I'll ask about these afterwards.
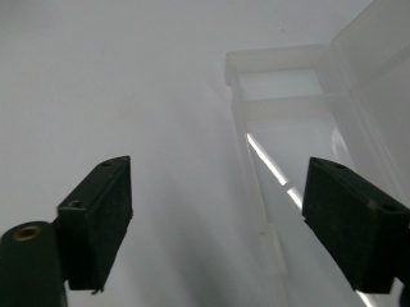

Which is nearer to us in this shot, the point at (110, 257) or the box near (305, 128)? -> The point at (110, 257).
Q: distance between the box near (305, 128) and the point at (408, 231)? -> Roughly 12.3 cm.
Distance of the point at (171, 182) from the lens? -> Roughly 16.6 cm.
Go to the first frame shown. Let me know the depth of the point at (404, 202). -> Roughly 16.9 cm.
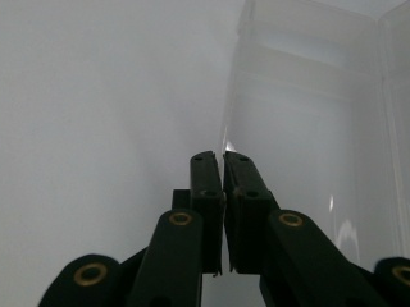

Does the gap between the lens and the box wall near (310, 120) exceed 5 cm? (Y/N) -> Y.
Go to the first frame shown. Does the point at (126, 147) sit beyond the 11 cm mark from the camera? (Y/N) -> Y.
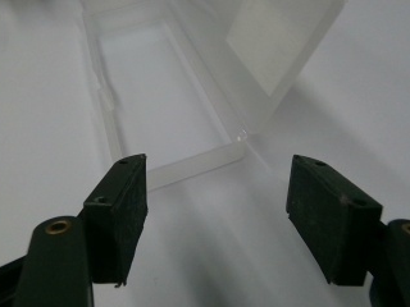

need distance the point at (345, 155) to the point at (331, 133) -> Roughly 1.6 cm.
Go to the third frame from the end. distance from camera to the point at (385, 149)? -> Roughly 18.4 cm.
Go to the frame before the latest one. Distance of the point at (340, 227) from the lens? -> Roughly 11.1 cm.
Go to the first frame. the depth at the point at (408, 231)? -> Roughly 7.2 cm.
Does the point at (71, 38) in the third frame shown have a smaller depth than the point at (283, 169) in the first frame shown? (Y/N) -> N.
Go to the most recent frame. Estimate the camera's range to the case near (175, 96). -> Roughly 19.5 cm.
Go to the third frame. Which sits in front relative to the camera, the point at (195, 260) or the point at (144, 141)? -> The point at (195, 260).
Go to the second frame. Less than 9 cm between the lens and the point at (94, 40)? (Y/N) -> N.
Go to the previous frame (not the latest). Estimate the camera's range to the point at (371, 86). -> Roughly 13.7 cm.
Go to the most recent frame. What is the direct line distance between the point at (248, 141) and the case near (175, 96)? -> Roughly 6.2 cm.
